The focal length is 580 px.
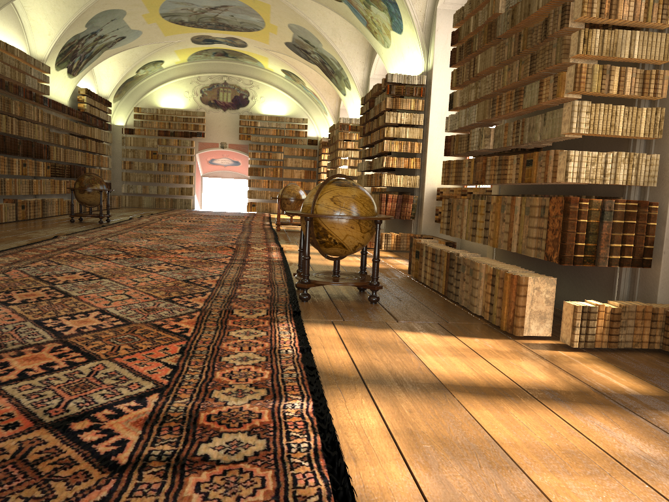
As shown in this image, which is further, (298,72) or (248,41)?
(298,72)

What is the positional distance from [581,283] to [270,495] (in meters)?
5.03

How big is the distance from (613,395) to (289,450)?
2301 millimetres

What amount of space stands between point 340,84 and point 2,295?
60.7 feet

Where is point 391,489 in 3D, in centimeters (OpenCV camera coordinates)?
(24, 95, 243)

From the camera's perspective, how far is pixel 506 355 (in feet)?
15.2

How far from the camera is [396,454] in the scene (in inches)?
109

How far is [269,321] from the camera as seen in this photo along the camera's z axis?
5.29 m

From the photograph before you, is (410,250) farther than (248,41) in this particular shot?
No

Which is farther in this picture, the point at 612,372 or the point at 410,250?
the point at 410,250

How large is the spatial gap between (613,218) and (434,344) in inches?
75.3

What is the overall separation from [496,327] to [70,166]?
64.8ft

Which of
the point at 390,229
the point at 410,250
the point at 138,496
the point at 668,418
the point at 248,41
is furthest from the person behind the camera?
the point at 248,41

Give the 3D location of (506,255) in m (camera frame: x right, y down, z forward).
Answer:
(2.45, -0.10, 8.25)

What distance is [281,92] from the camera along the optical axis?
29495 mm

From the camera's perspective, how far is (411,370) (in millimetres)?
4108

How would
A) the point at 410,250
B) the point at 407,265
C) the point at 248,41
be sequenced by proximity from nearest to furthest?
the point at 410,250 < the point at 407,265 < the point at 248,41

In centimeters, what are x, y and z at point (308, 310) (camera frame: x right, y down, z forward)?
(-27, 49, 601)

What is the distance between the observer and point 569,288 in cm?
655

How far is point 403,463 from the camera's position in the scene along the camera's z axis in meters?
2.68

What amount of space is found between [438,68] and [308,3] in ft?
23.9

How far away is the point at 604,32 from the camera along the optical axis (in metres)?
4.87

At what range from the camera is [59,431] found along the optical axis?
2.77 metres
